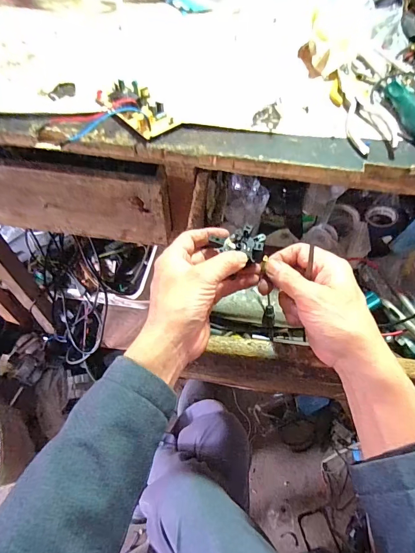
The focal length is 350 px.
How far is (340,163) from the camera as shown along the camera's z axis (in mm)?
376

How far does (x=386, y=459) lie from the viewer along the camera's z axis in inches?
11.51

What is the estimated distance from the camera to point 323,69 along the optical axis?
0.46 metres

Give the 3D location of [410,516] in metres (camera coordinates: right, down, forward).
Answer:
(0.156, 0.185, 0.272)

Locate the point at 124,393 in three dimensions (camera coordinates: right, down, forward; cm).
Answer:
(-6.6, 9.3, 28.1)

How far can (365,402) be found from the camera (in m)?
0.31

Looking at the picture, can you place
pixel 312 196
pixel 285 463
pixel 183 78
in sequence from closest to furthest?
pixel 183 78 → pixel 312 196 → pixel 285 463

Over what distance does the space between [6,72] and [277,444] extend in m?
1.01

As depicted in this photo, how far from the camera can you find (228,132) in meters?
0.40

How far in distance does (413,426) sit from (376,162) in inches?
10.39

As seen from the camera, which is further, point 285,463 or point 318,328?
point 285,463

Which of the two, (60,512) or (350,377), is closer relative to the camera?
(60,512)

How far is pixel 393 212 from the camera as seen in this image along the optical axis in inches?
20.20

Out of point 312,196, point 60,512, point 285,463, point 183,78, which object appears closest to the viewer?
point 60,512

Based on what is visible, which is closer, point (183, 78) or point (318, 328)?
point (318, 328)

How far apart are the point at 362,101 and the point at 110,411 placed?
1.411 ft

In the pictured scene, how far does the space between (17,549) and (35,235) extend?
0.83 meters

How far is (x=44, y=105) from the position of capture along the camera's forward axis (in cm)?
41.5

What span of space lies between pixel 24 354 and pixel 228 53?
0.94m

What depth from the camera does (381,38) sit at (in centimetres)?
46.5

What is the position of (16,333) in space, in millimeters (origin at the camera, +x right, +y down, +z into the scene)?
(-576, 173, 1065)

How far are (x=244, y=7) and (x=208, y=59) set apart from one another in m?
0.14

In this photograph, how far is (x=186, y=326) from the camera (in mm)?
307
